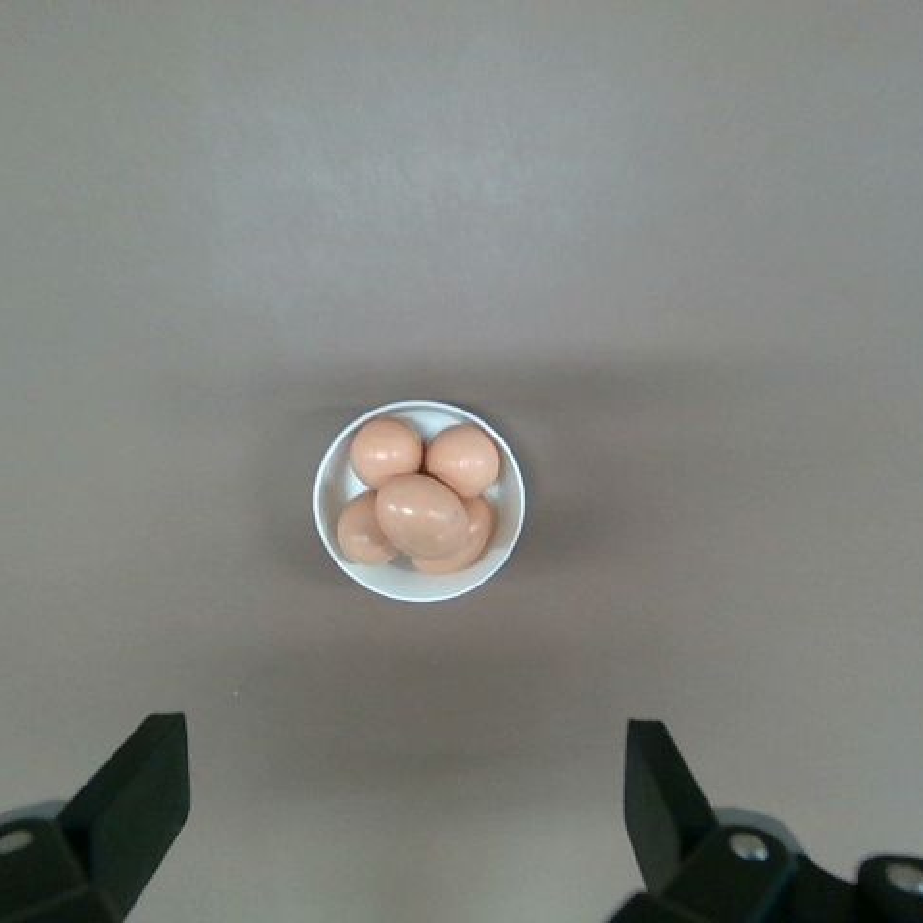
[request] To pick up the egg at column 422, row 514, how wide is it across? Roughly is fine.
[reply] 2 inches.
